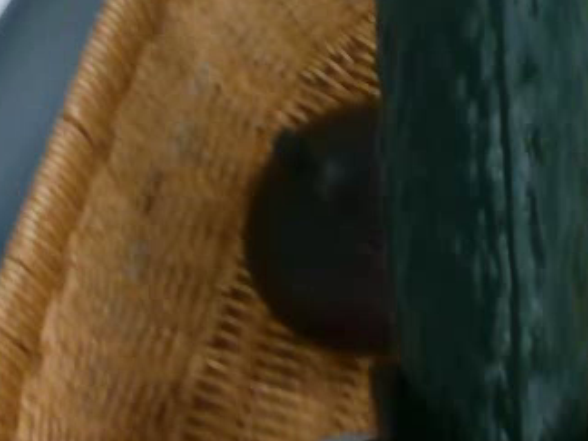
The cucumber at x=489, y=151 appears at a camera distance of 138 millimetres.
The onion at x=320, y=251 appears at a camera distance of 316 millimetres.
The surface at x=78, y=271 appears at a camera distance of 347 millimetres.
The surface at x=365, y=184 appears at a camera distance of 314 millimetres.
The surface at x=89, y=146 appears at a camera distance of 342 millimetres.
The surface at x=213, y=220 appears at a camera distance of 385 millimetres.
